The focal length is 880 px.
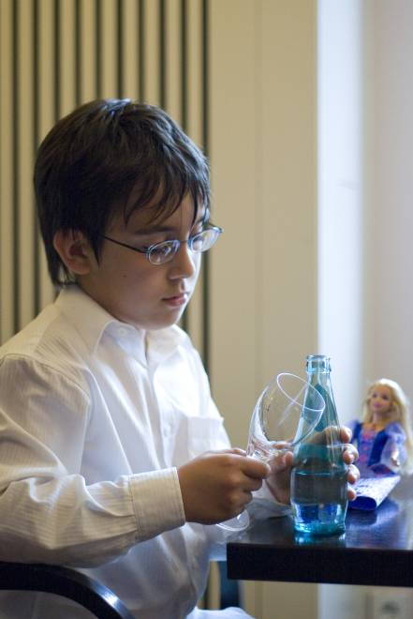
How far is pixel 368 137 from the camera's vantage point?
2265 millimetres

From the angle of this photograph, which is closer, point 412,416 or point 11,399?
point 11,399

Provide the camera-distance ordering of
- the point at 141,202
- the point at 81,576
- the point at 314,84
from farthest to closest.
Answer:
the point at 314,84 → the point at 141,202 → the point at 81,576

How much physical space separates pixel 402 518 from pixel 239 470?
0.24m

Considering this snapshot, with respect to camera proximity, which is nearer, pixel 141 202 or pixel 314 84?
pixel 141 202

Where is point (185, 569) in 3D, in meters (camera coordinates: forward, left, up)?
(1.34, 0.03, -0.40)

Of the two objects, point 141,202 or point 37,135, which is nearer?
point 141,202

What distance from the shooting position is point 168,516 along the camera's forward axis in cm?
111

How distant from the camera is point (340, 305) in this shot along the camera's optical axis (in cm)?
209

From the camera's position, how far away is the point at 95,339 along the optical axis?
4.31 ft

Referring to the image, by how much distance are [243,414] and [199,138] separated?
0.65m

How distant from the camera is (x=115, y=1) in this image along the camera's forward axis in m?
2.10

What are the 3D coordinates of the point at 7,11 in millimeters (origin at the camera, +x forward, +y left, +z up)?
(2177, 490, 734)

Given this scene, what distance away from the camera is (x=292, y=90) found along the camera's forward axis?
6.51 ft

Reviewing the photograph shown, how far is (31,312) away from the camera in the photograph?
2180mm

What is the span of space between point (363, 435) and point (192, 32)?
107cm

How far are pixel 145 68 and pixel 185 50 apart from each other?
0.34ft

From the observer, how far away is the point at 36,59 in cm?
218

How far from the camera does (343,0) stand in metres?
2.10

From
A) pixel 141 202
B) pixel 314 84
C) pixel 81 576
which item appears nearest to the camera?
pixel 81 576

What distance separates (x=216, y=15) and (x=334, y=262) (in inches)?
24.8

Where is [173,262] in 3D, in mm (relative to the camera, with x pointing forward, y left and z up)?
(1319, 49, 71)

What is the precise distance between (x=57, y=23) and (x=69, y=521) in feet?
4.76
